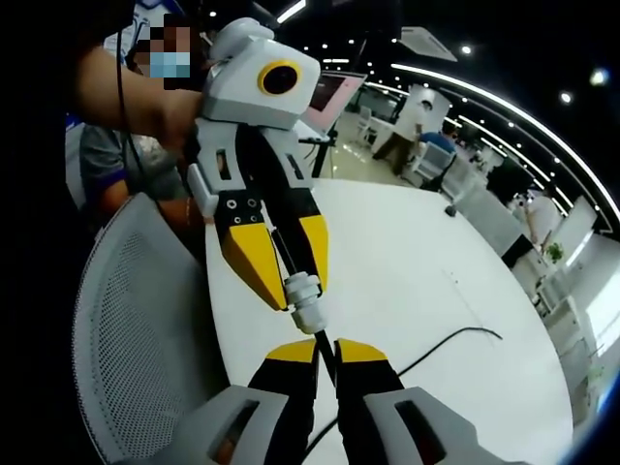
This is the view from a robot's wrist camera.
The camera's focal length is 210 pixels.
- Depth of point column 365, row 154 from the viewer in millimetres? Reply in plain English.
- Close to 3757 millimetres.
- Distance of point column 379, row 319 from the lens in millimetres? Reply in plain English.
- Estimated at 351 millimetres.
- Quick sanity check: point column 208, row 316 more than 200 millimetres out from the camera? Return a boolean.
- True
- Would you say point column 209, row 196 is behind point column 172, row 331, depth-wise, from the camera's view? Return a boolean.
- False
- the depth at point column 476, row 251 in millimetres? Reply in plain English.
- The depth is 694 millimetres.
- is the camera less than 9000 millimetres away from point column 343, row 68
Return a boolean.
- True
